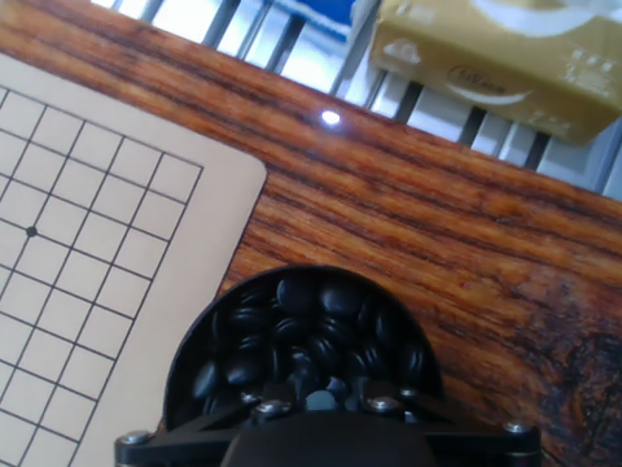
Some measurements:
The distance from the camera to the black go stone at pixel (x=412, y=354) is 28 cm.
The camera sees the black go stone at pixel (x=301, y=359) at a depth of 28 cm.
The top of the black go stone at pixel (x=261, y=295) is 4 cm above the table.
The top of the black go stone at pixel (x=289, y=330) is 4 cm above the table.
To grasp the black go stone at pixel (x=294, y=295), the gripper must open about 2 cm.
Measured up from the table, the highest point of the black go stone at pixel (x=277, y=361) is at 4 cm.
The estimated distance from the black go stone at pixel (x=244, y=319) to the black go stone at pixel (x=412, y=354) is 8 cm.
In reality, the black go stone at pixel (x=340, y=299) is 2 cm wide.
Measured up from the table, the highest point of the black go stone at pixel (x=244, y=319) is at 4 cm.
